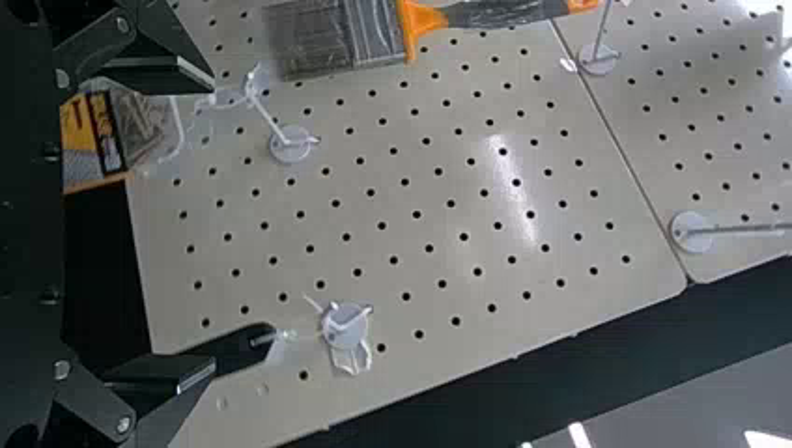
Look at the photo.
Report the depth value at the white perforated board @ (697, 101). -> Looks like 14.1 inches.
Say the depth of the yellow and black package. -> 9.2 inches or so.
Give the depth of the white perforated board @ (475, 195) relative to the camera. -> 12.9 inches, roughly.
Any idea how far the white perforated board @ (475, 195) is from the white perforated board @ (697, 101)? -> Around 8.8 inches, point to point.
